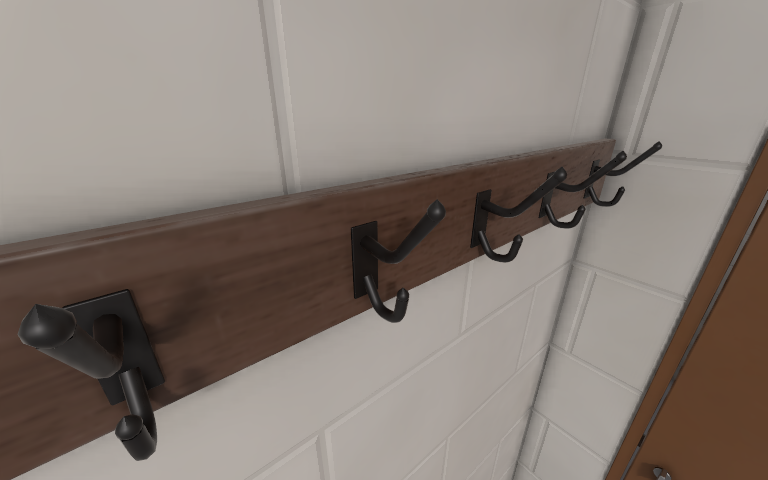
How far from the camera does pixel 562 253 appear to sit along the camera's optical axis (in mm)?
545

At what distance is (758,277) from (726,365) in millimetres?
140

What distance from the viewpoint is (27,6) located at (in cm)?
10.9

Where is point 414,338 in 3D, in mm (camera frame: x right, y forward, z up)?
(33, 331, -106)

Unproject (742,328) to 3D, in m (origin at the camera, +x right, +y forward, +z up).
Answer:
(0.491, 0.421, -0.121)

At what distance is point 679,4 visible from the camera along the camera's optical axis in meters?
0.400

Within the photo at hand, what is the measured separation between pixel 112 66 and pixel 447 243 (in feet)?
0.796

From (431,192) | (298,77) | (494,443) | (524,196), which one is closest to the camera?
(298,77)

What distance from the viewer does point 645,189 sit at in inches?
18.62

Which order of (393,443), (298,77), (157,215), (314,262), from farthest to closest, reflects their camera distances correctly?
(393,443) > (314,262) > (298,77) > (157,215)

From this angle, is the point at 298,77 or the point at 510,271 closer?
the point at 298,77

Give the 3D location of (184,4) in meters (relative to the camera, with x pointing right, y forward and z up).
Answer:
(-0.087, 0.134, 0.103)

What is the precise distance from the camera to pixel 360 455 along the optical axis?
1.103 ft

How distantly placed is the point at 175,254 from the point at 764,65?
0.620 meters

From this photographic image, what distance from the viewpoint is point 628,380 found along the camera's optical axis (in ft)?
1.841

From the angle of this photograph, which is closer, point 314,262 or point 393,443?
point 314,262

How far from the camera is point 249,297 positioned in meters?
0.176

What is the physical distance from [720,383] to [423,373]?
1.510 ft

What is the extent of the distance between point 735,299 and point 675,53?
34.3cm

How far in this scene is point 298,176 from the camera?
0.192 metres

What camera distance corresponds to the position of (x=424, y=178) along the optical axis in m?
0.237

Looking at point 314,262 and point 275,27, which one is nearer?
point 275,27

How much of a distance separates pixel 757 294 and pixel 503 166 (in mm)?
410
